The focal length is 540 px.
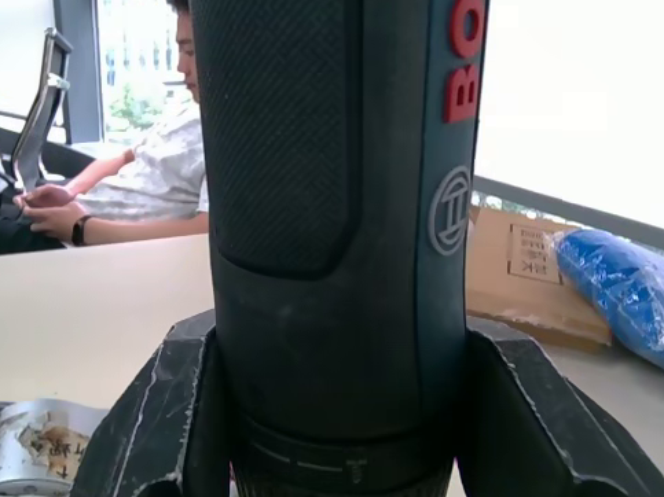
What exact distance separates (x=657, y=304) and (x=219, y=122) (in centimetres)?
50.4

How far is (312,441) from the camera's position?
0.073 metres

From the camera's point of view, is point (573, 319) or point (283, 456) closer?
point (283, 456)

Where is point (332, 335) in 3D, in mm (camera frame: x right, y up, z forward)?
(0, -11, 66)

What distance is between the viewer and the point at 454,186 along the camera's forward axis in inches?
2.57

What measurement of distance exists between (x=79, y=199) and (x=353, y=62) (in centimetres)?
123.0

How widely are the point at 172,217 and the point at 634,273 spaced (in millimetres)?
897

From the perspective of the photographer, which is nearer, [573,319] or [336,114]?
[336,114]

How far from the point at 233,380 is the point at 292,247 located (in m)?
0.024

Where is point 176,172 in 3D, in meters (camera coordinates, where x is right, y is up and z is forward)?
(-0.346, 0.170, 1.186)

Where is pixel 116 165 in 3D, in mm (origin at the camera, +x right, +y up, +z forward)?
(-549, 212, 1345)

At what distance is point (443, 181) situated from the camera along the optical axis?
0.210ft

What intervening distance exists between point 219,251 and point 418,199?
27 mm

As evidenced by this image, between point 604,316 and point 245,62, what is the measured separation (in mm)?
535

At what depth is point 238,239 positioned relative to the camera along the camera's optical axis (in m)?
0.068

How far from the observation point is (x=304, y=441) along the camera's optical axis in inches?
2.88

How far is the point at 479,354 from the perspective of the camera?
0.259 feet

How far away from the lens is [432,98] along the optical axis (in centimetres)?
6.0

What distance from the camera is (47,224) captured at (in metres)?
1.036

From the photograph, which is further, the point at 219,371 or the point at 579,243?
the point at 579,243

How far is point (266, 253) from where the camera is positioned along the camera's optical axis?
6.6 cm
